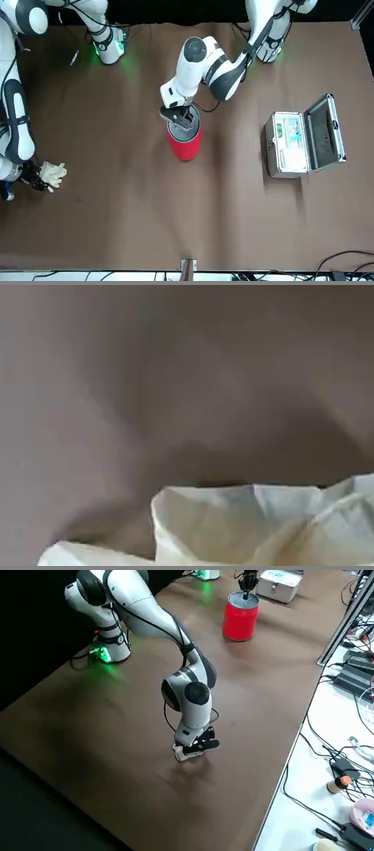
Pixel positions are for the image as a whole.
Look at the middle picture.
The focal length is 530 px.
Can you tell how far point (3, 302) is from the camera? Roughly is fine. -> roughly 170 millimeters
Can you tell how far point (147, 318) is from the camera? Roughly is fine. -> roughly 164 millimeters
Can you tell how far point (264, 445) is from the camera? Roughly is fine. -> roughly 165 millimeters
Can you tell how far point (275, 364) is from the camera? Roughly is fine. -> roughly 160 millimeters
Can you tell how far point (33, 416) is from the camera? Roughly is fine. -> roughly 175 millimeters
